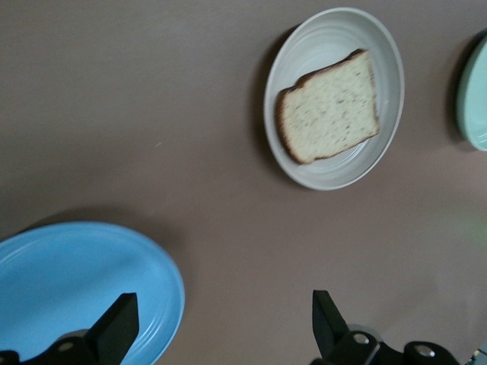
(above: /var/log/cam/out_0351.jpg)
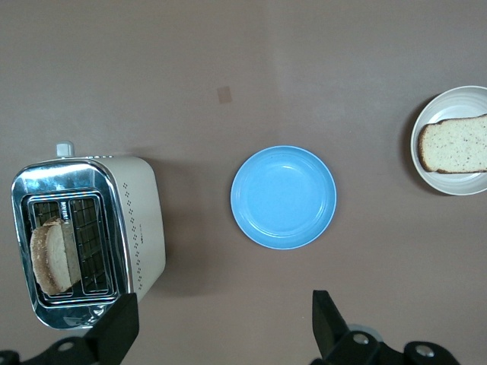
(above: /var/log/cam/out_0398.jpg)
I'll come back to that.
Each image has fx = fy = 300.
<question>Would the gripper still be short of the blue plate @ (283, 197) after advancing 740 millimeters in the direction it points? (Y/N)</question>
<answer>N</answer>
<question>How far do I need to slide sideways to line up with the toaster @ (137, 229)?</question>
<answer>159 millimeters to the left</answer>
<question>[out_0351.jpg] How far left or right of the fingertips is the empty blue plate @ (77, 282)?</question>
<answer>152 millimeters to the left</answer>
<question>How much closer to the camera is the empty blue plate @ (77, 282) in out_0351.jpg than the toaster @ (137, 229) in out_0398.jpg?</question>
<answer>180 millimeters</answer>
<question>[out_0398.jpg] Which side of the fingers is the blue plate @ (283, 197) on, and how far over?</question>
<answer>82 millimeters to the right</answer>
